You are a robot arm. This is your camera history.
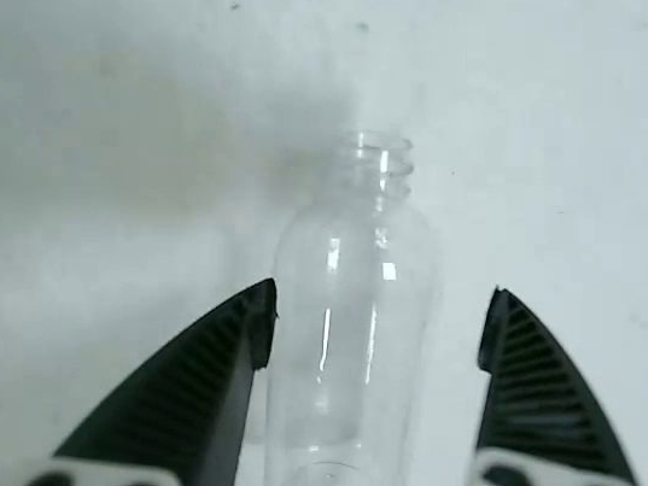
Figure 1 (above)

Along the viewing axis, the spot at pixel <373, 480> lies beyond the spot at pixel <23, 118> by 53 mm.
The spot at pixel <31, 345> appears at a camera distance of 145 mm.
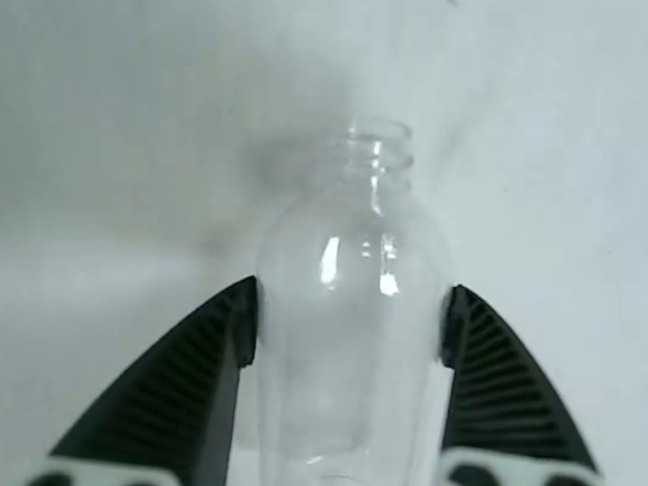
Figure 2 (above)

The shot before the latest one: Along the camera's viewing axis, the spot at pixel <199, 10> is 125 mm out.
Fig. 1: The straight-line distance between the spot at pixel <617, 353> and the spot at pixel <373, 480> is 91 mm.
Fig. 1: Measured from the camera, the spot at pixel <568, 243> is 165 mm away.
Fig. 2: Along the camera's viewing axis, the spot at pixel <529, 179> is 136 mm out.
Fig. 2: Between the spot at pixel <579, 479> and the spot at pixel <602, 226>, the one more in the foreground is the spot at pixel <579, 479>.
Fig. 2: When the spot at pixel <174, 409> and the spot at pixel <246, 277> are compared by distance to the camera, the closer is the spot at pixel <174, 409>.
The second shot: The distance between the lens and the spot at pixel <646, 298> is 154 mm.
